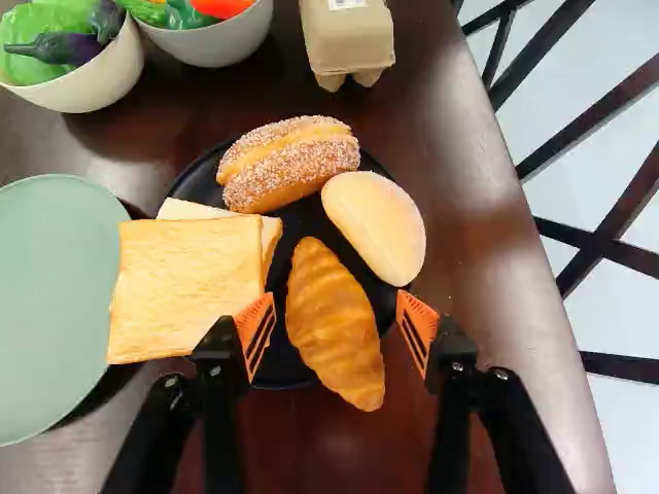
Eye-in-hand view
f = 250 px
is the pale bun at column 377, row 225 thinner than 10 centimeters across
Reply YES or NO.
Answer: YES
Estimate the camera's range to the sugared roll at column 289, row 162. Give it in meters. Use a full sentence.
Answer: From the lens, the sugared roll at column 289, row 162 is about 0.207 meters away.
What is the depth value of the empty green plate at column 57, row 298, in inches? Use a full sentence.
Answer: The range from the camera to the empty green plate at column 57, row 298 is 8.9 inches.
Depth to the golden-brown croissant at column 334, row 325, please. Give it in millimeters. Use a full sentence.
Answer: From the viewpoint of this photo, the golden-brown croissant at column 334, row 325 is 172 millimeters away.
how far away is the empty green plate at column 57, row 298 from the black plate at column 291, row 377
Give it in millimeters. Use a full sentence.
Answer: The real-world distance between the black plate at column 291, row 377 and the empty green plate at column 57, row 298 is approximately 237 millimeters.
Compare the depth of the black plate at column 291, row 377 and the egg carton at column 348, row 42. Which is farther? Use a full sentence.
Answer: Of the black plate at column 291, row 377 and the egg carton at column 348, row 42, the one with the larger depth is the egg carton.
